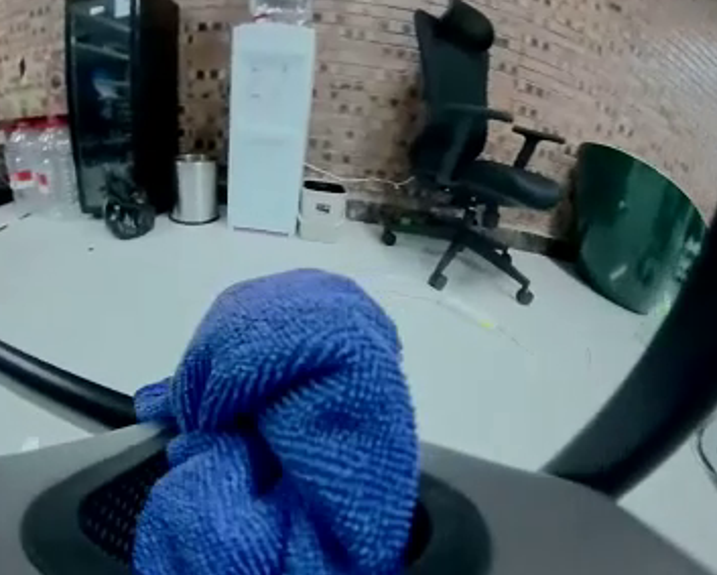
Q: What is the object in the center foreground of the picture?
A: It is a crumpled blue cloth.
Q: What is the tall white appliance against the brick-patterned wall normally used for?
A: It is normally used for dispensing drinking water.
Q: Kindly provide the distance between the point at (120, 297) and the black cabinet at (120, 90). No need to be exact.
A: Roughly 82 centimeters.
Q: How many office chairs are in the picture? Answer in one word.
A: One
